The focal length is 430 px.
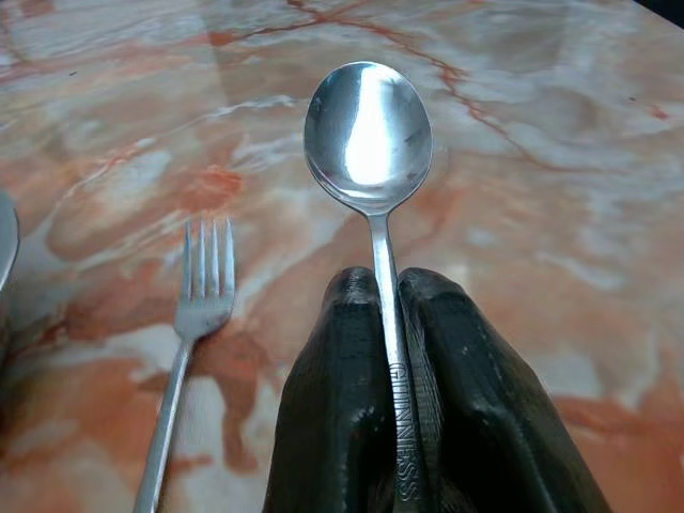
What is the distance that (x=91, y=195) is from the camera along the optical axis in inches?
8.84

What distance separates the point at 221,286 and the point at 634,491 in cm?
13.9

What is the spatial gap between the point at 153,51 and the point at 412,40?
0.234 metres

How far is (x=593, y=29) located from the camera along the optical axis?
32.8 centimetres

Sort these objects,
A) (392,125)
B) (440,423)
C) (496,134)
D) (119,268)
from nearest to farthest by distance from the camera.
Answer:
(440,423)
(392,125)
(119,268)
(496,134)

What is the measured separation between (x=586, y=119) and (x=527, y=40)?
126 mm

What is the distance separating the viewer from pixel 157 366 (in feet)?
0.474

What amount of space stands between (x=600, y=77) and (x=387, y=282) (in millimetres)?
248

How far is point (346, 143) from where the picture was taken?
131mm

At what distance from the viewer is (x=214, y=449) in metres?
0.122

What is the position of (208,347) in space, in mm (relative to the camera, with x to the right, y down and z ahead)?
(-46, 33, 147)

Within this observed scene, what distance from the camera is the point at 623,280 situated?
15.2cm

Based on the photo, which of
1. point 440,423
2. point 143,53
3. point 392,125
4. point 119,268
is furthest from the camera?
point 143,53

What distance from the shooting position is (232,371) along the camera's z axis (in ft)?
0.459

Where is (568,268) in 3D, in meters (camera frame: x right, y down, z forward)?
(0.083, 0.006, 0.159)

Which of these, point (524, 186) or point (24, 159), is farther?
point (24, 159)

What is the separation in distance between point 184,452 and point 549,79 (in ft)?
0.933

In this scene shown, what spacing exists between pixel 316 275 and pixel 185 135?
0.151 meters

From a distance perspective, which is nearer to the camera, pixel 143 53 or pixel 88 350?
pixel 88 350

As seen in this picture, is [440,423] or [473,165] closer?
[440,423]

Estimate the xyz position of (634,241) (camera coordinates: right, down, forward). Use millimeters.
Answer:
(112, -4, 166)

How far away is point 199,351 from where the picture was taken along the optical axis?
0.481 ft

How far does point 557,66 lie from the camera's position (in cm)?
28.4
